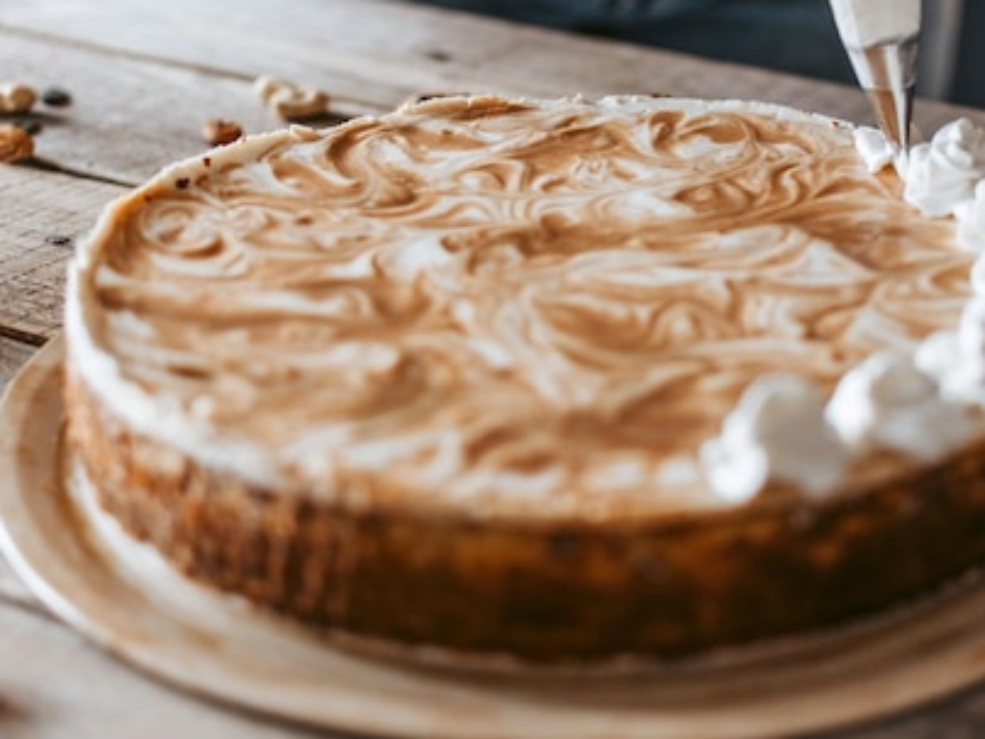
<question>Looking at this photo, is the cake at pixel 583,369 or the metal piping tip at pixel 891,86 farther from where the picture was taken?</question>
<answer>The metal piping tip.</answer>
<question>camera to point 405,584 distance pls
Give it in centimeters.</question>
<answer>63.0 centimeters.</answer>
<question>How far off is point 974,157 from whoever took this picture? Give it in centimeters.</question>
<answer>77.2 centimeters.</answer>
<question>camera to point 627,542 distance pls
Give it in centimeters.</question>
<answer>61.8 centimeters.</answer>
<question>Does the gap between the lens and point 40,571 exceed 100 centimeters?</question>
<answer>No.</answer>
